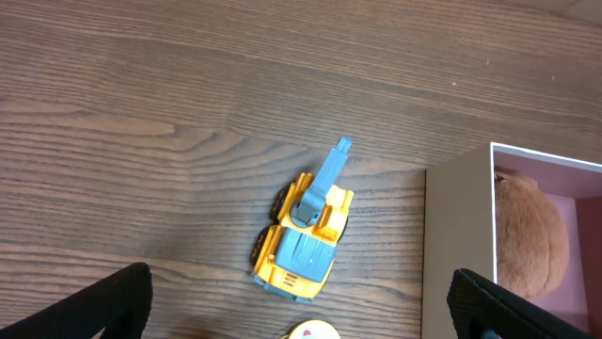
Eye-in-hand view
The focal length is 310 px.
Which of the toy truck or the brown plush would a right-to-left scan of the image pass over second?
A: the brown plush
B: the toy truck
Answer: B
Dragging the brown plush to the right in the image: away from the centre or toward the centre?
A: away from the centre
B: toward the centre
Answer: A
